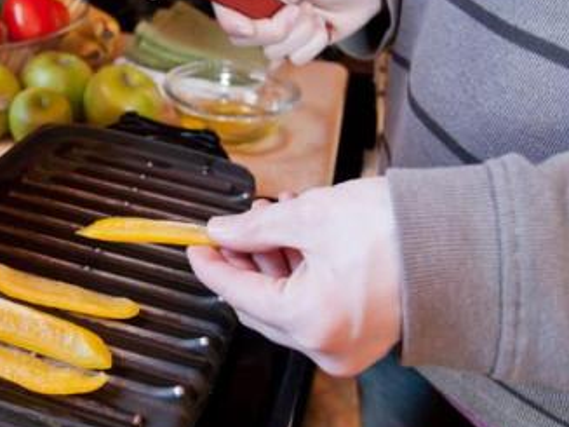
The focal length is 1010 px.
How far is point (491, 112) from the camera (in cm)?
65.1
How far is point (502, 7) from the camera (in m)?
0.65
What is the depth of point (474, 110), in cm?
66.2
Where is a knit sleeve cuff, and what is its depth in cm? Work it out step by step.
Pixel: (448, 267)
Endpoints: (441, 168), (458, 368)
Apparent span = sqrt((458 - 441)^2 + (368 - 168)^2) = 201 px
Actual span: about 10.2 cm
Depth = focal length * actual span / apparent span = 1010 * 10.2 / 201 = 51.3 cm
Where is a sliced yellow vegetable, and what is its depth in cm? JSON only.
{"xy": [7, 363], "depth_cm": 58.8}
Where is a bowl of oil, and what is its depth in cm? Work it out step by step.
Pixel: (230, 98)
Endpoints: (164, 89), (293, 107)
Apparent span = sqrt((293 - 164)^2 + (107 - 89)^2) = 130 px
Actual span: about 12.9 cm
Depth = focal length * actual span / apparent span = 1010 * 12.9 / 130 = 100.2 cm
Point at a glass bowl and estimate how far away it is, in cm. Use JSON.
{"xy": [53, 40], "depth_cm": 104.3}
